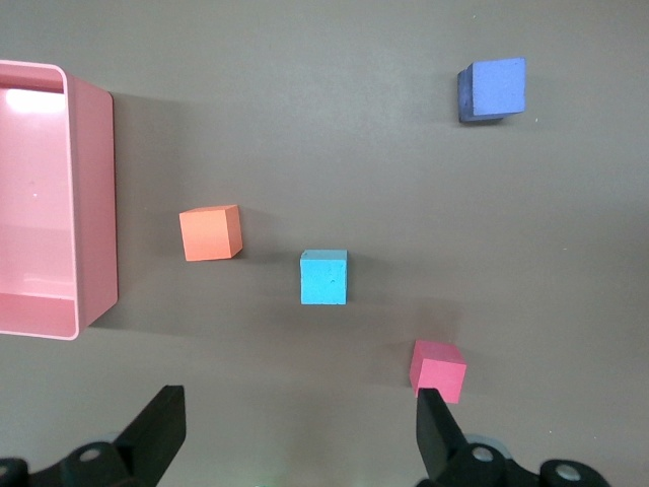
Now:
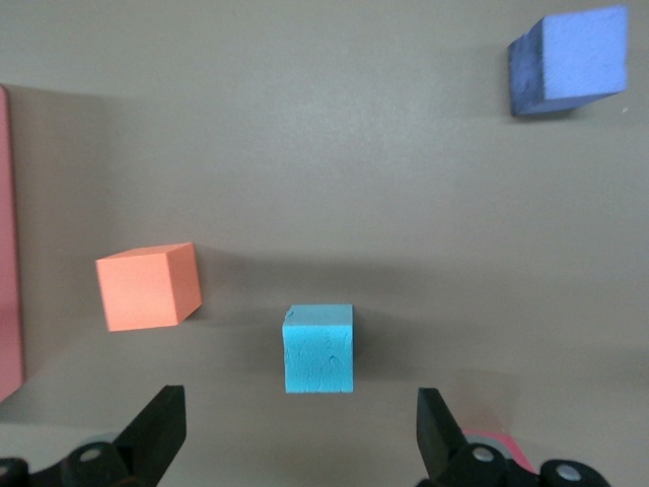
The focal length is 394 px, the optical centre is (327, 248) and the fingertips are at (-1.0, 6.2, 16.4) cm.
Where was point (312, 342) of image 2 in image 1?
[320, 270]
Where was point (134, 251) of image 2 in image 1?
[199, 209]
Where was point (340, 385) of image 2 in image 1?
[337, 299]
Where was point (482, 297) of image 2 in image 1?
[436, 248]
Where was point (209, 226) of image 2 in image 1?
[249, 193]
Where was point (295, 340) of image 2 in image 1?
[308, 269]
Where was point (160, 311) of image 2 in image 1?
[220, 248]
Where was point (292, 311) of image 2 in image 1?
[306, 253]
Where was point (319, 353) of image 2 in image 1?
[323, 278]
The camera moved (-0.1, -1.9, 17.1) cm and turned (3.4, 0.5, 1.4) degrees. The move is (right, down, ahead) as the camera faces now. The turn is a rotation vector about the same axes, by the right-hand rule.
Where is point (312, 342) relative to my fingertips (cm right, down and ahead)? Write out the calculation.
Same point in image 1: (320, 270)
Lens distortion: small
With the camera's turn undone = (320, 270) rotated by (-3.4, -0.5, -1.4) degrees = (317, 294)
Shift in y = 294 - 342 = -48 px
Pixels from centre = 294 - 248 = 46 px
Depth = (focal length × move down - pixels from centre × move ahead) / shift = (394 × (-1.9) - 46 × 17.1) / (-48) = (-748.6 - 786.6) / (-48) = -1535.2 / (-48) = 32.0 cm
Right of the camera = (x - centre x) × depth / focal length = (312 - 327) × 32.0 / 394 = -1.2 cm
Down from the camera = (y - centre y) × depth / focal length = (342 - 248) × 32.0 / 394 = 7.6 cm
Offset = (right, down, depth) - fingertips = (-1.2, 7.6, 32.0) - (-1.0, 6.2, 16.4) = (-0.2, 1.4, 15.6) cm
Between the fingers? no
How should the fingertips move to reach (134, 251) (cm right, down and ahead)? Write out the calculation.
Same point in image 1: (199, 209)
Lens distortion: small
With the camera's turn undone = (199, 209) rotated by (-3.4, -0.5, -1.4) degrees = (195, 236)
Shift in x = 195 - 134 = 61 px
Pixels from centre = 195 - 327 = -132 px
Depth = (focal length × move right - pixels from centre × move ahead) / shift = (394 × (-0.1) - (-132) × 17.1) / 61 = (-39.4 - (-2257.2)) / 61 = 2217.8 / 61 = 36.4 cm
Right of the camera ≈ -18.0 cm
Down from the camera ≈ 0.3 cm
Offset = (right, down, depth) - fingertips = (-18.0, 0.3, 36.4) - (-1.0, 6.2, 16.4) = (-17.0, -5.9, 20.0) cm
Between the fingers? no
